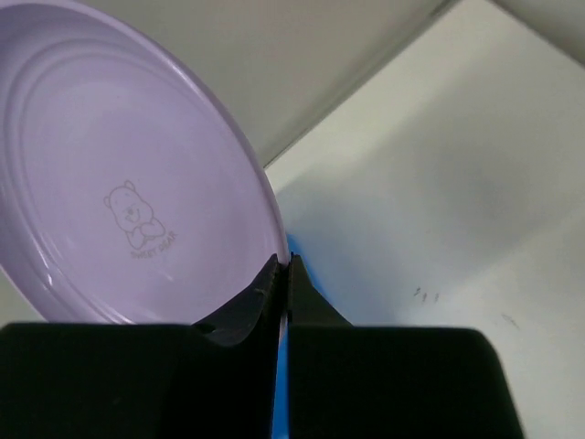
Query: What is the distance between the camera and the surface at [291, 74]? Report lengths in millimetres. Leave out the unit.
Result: 467
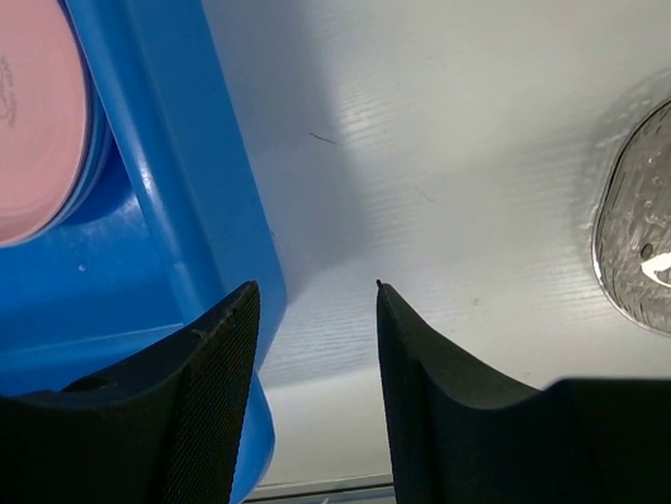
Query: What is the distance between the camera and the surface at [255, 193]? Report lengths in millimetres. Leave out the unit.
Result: 298
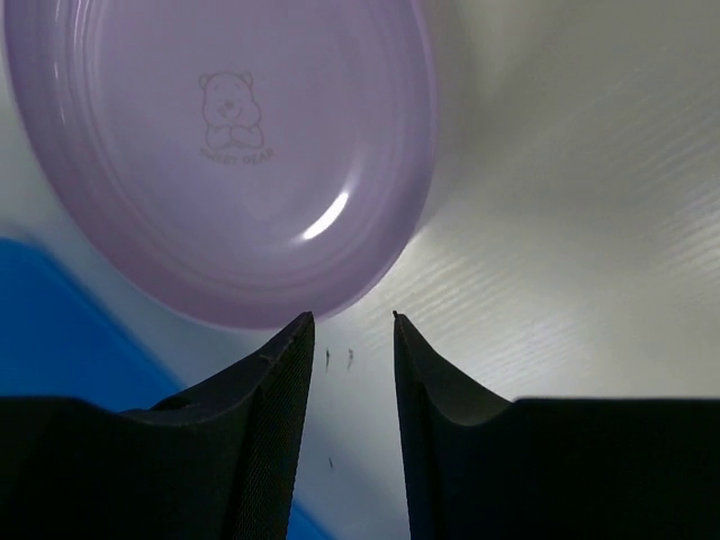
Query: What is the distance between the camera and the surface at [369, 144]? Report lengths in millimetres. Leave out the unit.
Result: 186
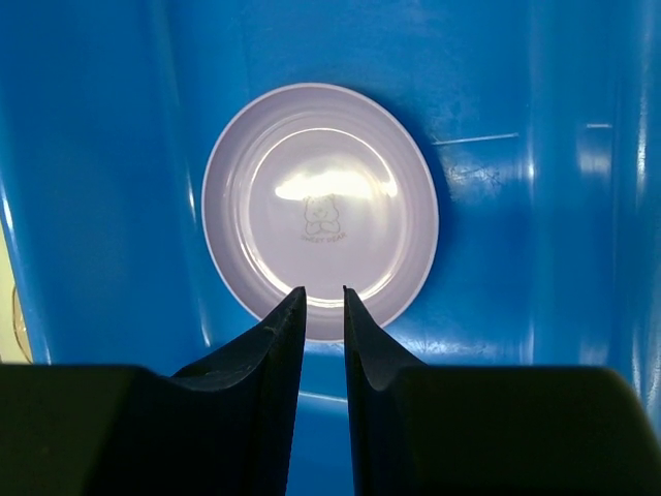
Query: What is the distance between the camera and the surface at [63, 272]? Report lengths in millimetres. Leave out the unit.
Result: 291
